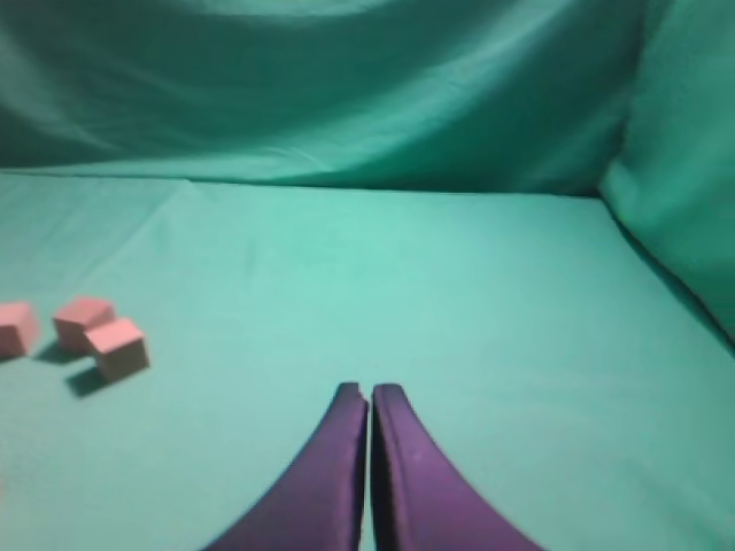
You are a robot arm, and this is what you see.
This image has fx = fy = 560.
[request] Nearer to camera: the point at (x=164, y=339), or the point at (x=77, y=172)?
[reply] point at (x=164, y=339)
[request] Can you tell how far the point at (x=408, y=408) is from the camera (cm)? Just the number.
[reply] 10
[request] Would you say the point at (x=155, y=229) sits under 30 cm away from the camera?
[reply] No
